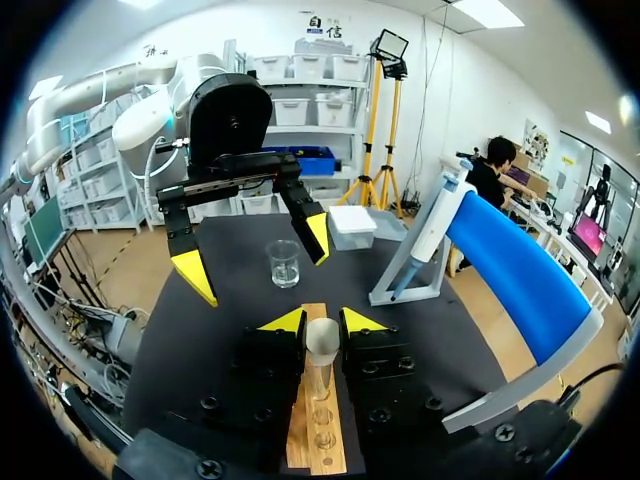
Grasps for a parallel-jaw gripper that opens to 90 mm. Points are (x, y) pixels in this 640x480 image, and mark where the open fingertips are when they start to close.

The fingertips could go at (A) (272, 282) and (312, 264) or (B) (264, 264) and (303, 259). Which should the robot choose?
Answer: B

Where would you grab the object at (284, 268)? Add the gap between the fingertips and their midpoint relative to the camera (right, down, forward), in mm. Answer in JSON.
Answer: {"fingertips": [[263, 263], [304, 259]], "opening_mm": 86, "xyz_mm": [-83, 54, 422]}

